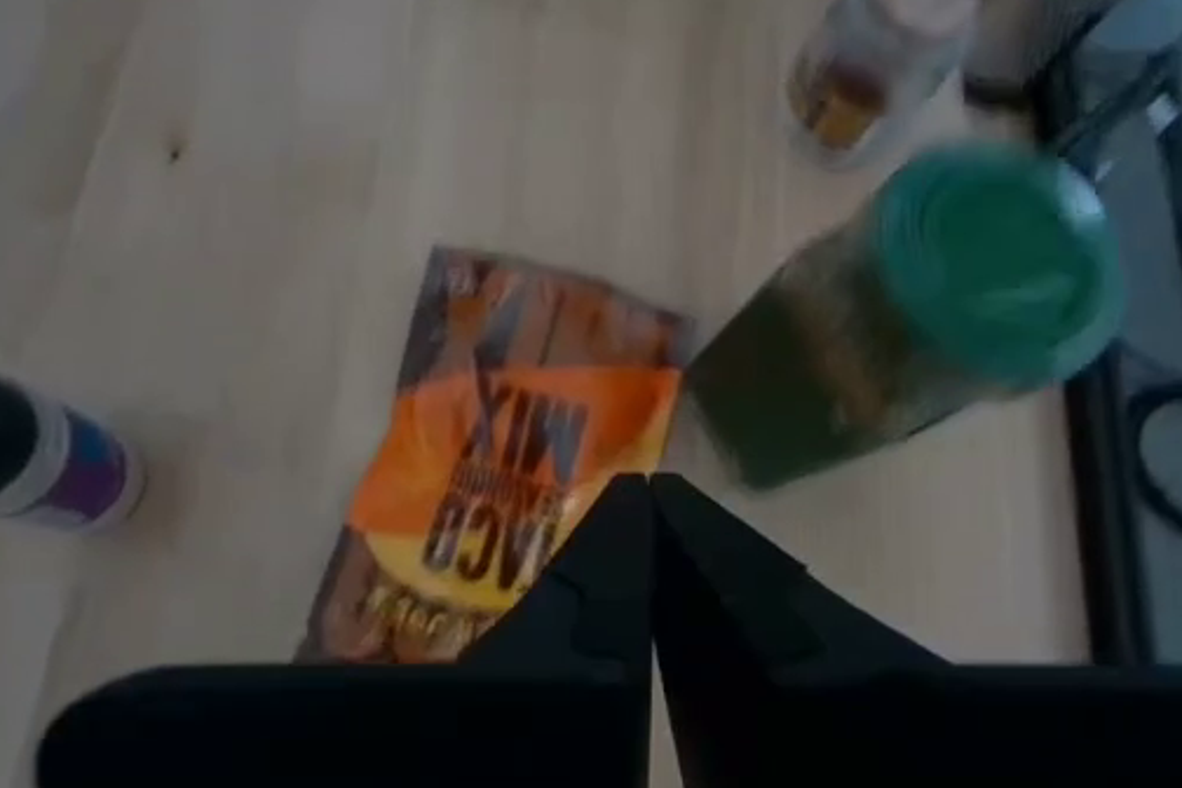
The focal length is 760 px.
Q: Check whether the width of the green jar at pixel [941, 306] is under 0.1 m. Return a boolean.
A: True
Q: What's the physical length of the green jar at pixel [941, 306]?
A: 0.109 m
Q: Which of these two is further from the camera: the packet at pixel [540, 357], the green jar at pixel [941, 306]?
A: The packet
